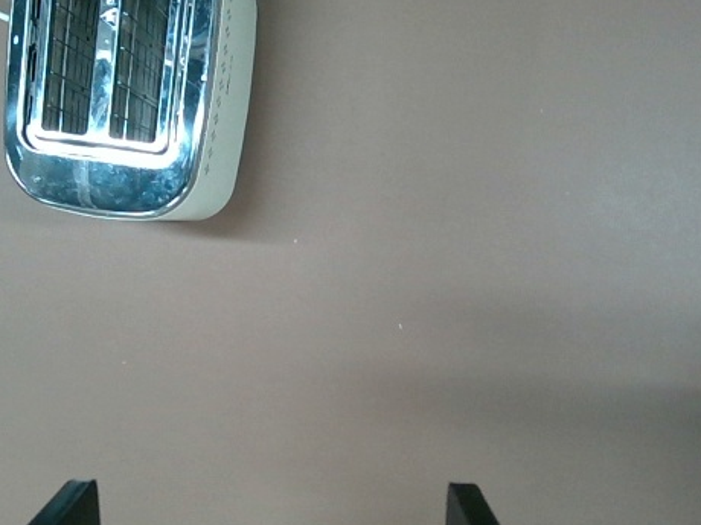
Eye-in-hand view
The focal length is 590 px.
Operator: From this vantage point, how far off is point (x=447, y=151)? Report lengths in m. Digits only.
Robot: 0.611
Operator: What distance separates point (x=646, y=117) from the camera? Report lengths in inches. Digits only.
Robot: 24.0
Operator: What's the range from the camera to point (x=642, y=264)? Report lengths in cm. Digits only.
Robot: 62.0
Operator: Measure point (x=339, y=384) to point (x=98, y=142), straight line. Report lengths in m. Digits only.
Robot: 0.341
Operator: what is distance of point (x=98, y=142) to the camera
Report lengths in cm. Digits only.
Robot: 43.8
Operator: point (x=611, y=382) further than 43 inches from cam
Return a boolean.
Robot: false
